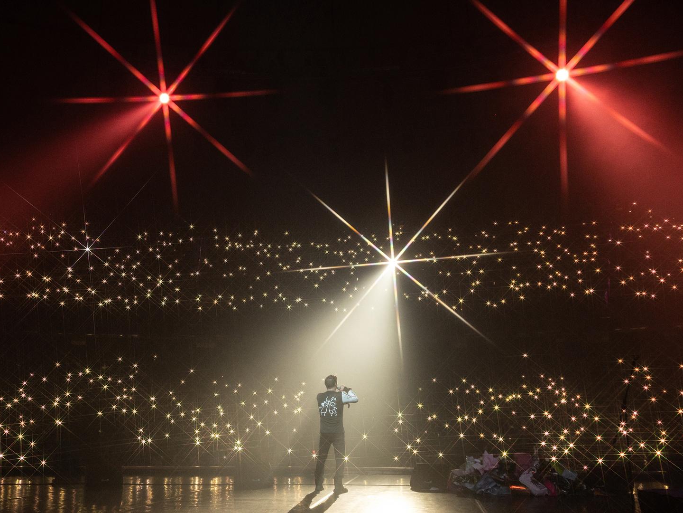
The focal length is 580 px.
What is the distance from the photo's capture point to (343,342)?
9.49m

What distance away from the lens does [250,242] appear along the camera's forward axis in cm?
840

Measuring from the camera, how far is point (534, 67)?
23.7 feet

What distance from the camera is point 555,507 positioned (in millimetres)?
5363

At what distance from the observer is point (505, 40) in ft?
22.9

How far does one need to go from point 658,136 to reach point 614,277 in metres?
1.89

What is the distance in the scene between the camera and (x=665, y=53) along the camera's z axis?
22.3 ft

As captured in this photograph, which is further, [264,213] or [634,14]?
[264,213]

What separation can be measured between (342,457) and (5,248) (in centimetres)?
527

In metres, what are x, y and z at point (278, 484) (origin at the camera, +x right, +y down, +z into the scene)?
(-0.73, 2.63, 6.61)

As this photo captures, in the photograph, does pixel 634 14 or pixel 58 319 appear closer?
pixel 634 14

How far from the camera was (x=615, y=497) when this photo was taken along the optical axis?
572 cm

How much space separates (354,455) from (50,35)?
22.2 ft

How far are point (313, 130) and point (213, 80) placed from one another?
61.0 inches

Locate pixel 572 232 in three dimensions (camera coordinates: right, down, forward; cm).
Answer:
(311, -32, 804)

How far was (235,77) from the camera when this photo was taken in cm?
735

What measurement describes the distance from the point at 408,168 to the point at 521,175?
155 cm

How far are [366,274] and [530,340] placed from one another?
2.57 m

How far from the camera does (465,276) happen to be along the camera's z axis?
8299 millimetres

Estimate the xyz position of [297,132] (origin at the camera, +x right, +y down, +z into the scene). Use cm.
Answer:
(-62, -173, 805)

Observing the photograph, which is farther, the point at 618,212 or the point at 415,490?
the point at 618,212
